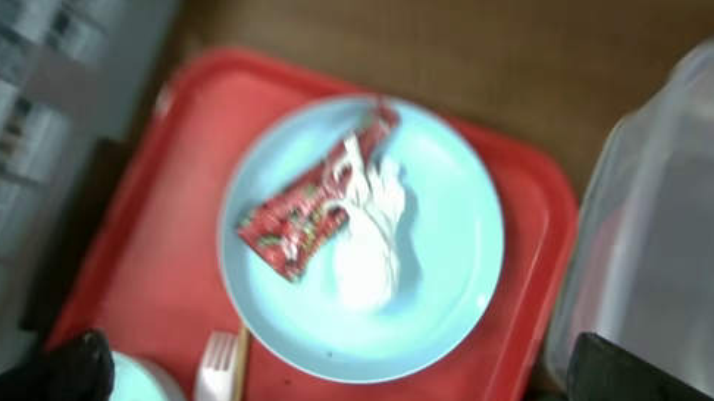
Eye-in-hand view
1. Which has more distance from the camera: pixel [522, 310] or pixel [231, 21]?
Pixel [231, 21] lies farther out.
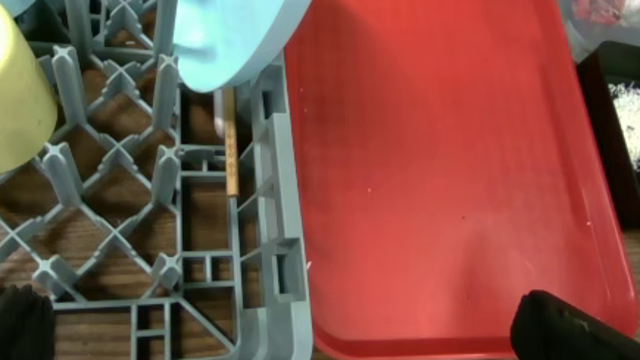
2. Which has more distance from the camera: pixel [353, 149] or pixel [86, 34]?
Pixel [353, 149] lies farther out.
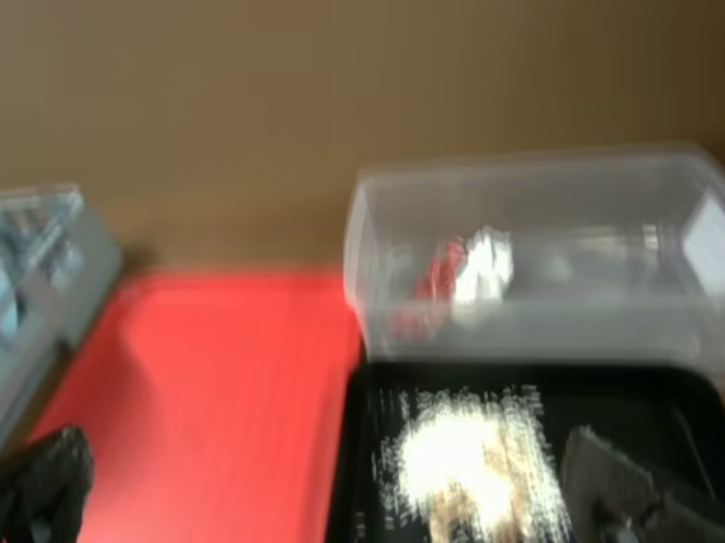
3. Which has more distance from the camera: pixel [410, 349] or pixel [89, 107]?
Pixel [89, 107] lies farther out.
